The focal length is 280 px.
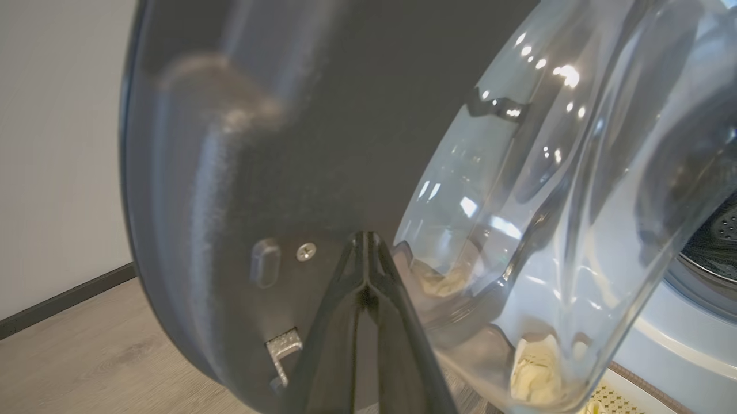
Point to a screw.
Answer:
(306, 251)

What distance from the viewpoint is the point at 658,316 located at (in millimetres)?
383

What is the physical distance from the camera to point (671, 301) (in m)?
0.366
